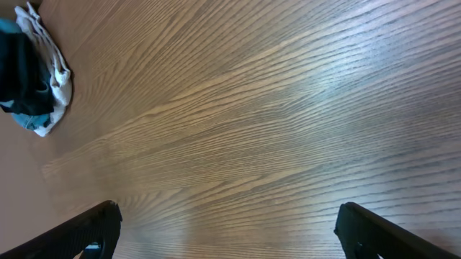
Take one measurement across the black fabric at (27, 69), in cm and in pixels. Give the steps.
Real size ≈ 18.8 cm
Endpoints: (27, 37), (27, 114)
Apparent size = 114 - 37 = 77 px
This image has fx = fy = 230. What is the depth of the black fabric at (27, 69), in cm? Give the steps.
Depth = focal length · real size / apparent size = 230 · 18.8 / 77 = 56.2 cm
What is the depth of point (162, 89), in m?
0.424
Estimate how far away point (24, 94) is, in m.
0.526
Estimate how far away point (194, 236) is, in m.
0.466
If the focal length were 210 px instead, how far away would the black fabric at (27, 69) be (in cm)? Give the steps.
Depth = focal length · real size / apparent size = 210 · 18.8 / 77 = 51.3 cm
